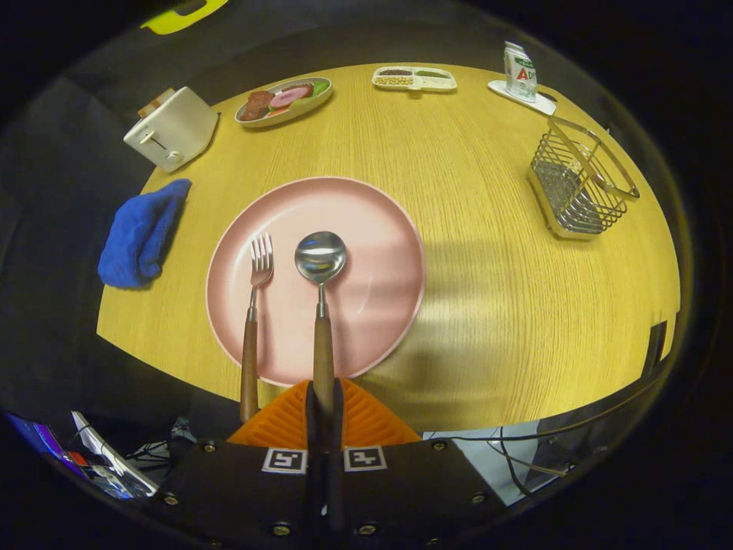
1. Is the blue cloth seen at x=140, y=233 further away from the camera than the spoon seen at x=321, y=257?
Yes
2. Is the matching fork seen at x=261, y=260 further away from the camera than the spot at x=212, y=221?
No
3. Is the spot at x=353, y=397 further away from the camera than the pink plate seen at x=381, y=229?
No
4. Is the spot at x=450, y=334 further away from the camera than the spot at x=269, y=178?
No
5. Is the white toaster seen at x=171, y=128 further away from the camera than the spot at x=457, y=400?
Yes
